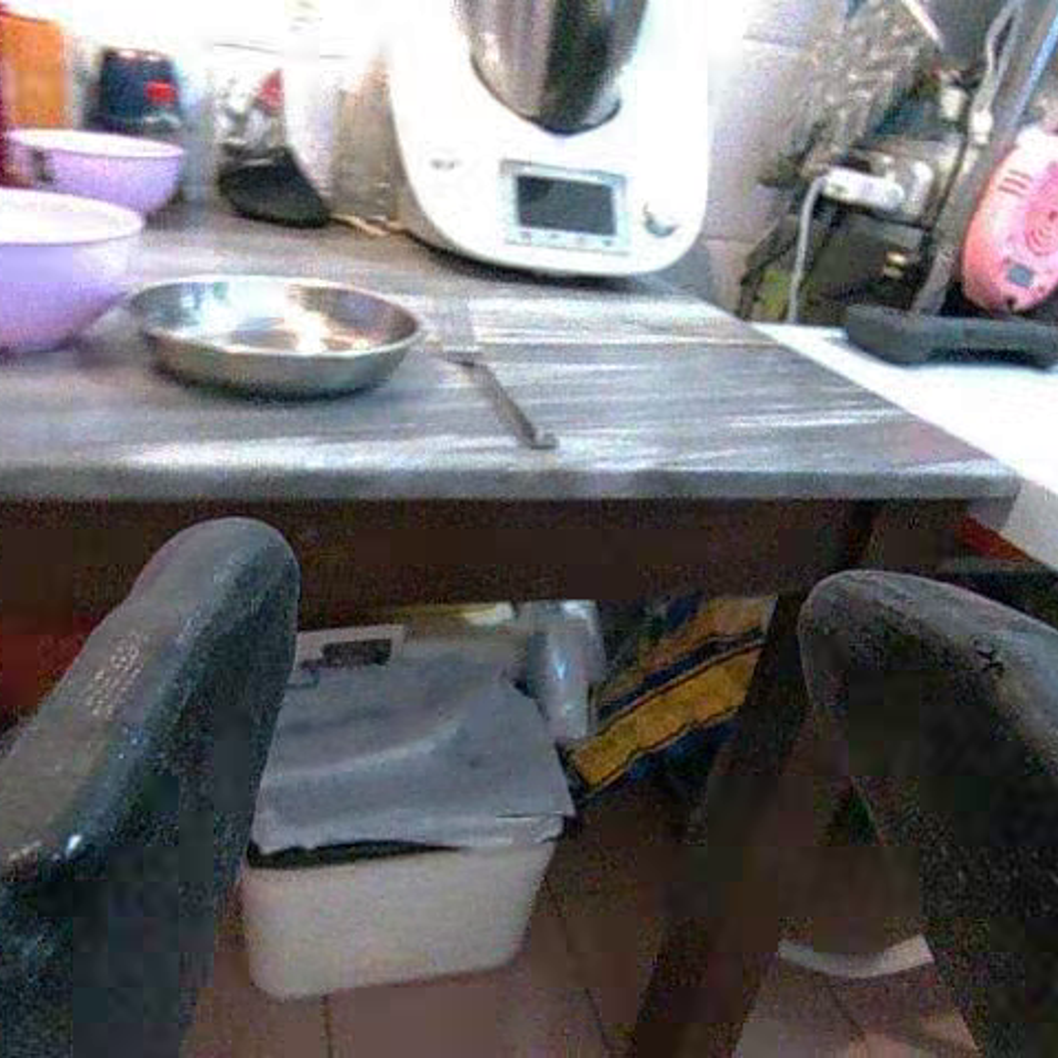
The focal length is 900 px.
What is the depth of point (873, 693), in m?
0.090
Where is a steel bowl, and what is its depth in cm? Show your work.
Position in the image: (223, 325)
Edge pixels: (140, 323), (407, 350)
Span in the image = sqrt((407 - 140)**2 + (350 - 323)**2) = 268 px
Real span ~ 13.9 cm
Distance from the camera = focal length * real span / span in the image = 900 * 13.9 / 268 = 46.7 cm
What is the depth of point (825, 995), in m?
0.975
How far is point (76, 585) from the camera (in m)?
0.374
